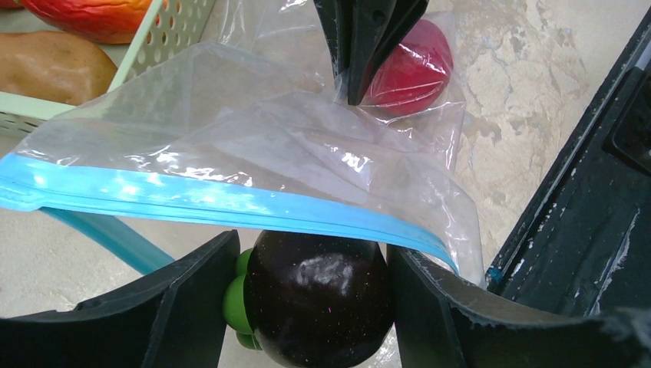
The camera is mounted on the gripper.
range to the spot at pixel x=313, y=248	0.11 metres
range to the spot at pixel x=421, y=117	0.29 metres
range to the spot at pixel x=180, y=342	0.08 metres
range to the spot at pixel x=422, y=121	0.29 metres
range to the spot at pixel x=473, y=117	0.31 metres
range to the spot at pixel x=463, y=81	0.32 metres
